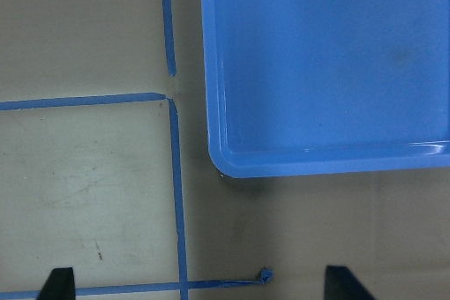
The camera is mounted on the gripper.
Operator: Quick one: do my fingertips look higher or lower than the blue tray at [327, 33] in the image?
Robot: Lower.
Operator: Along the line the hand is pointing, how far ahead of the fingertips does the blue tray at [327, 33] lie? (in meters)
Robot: 0.336
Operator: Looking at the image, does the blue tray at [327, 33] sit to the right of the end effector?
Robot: Yes.
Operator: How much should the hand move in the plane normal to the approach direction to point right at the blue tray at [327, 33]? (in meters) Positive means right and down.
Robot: 0.174, -0.129
